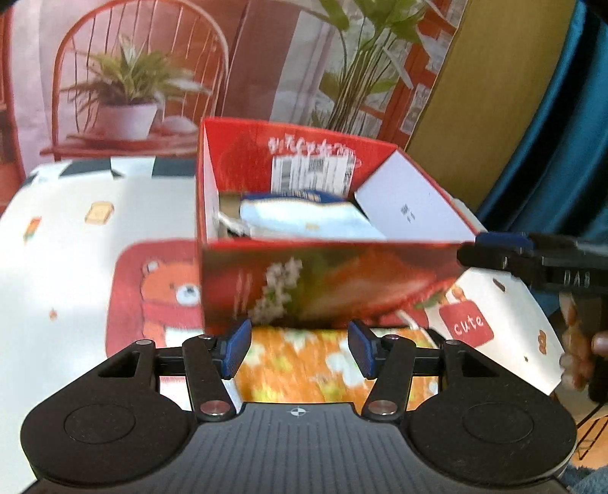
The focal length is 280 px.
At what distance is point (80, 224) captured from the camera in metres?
0.289

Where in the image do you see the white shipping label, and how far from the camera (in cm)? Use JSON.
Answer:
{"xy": [311, 177], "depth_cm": 39.7}

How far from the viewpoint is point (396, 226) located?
0.368m

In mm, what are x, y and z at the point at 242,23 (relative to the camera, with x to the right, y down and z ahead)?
(-106, -437, 397)

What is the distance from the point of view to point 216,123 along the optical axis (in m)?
0.304

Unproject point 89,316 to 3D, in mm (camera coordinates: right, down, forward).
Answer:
(-207, 64, 217)

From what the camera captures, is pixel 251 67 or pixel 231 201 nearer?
pixel 231 201

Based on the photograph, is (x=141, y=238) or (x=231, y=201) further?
(x=231, y=201)

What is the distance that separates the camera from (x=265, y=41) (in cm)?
43.8

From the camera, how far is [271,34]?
1.402 feet

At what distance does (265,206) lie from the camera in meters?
0.316

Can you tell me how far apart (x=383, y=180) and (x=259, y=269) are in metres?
0.292

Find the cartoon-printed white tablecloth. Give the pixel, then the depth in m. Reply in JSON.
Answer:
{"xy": [68, 243], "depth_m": 0.264}

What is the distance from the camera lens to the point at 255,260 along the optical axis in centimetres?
18.2

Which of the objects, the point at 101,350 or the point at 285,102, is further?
the point at 285,102

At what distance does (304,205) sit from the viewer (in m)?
0.331

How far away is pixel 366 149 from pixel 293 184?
12.1cm

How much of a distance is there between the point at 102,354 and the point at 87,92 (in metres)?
0.531

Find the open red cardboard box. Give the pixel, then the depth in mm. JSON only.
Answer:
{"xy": [326, 281], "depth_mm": 220}

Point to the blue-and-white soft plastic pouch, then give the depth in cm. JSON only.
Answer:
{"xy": [304, 218], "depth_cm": 31.2}

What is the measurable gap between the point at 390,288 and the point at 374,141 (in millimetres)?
235
